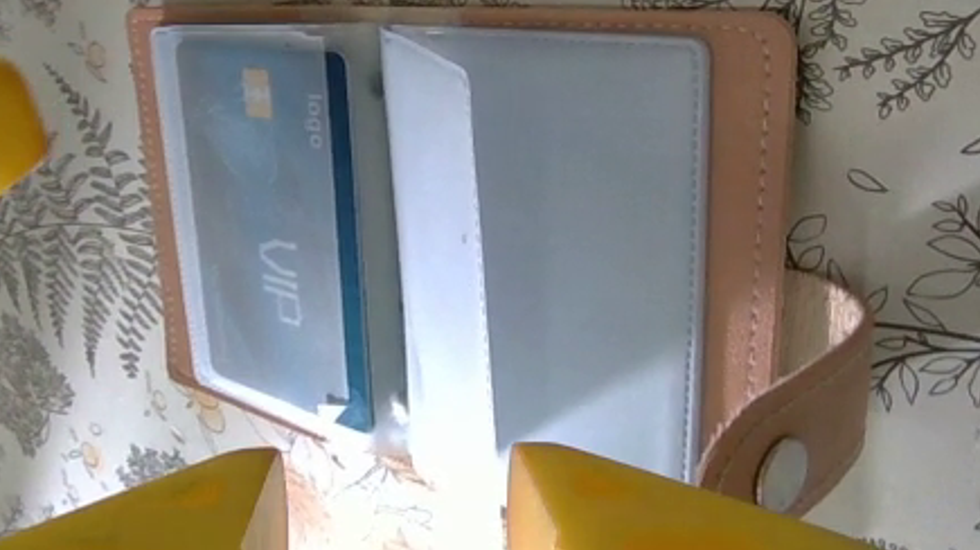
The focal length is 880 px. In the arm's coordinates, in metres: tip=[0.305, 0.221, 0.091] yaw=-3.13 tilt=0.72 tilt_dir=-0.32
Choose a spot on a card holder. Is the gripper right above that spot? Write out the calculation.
Card holder: pixel (584, 222)
Where the gripper would land: (662, 291)
Gap right in the picture ~ -0.014 m
Gap up in the picture ~ 0.010 m
Picture right, in the arm's axes = (cos(yaw), sin(yaw)) = (cos(-3.13), sin(-3.13)) = (-1.000, -0.012)
Picture up, in the arm's axes = (-sin(yaw), cos(yaw)) = (0.012, -1.000)
Move = gap right * picture right + gap up * picture up = -0.014 * (-1.000, -0.012) + 0.010 * (0.012, -1.000) = (0.014, -0.010) m
Goal = tip + move = (0.305, 0.221) + (0.014, -0.010) = (0.319, 0.211) m
Length of the move = sqrt(0.014**2 + (-0.010)**2) = 0.017 m
Lined up (within 0.02 m)? 0.017 < 0.02, so yes
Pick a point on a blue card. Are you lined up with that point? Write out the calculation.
Blue card: pixel (273, 222)
Where the gripper would land: (662, 291)
Gap right in the picture ~ -0.089 m
Gap up in the picture ~ -0.003 m
Picture right, in the arm's axes = (cos(yaw), sin(yaw)) = (cos(-3.13), sin(-3.13)) = (-1.000, -0.012)
Picture up, in the arm's axes = (-sin(yaw), cos(yaw)) = (0.012, -1.000)
Move = gap right * picture right + gap up * picture up = -0.089 * (-1.000, -0.012) + (-0.003) * (0.012, -1.000) = (0.089, 0.004) m
Goal = tip + move = (0.305, 0.221) + (0.089, 0.004) = (0.394, 0.225) m
Length of the move = sqrt(0.089**2 + 0.004**2) = 0.089 m
Lined up (within 0.02 m)? 0.089 >= 0.02, so no
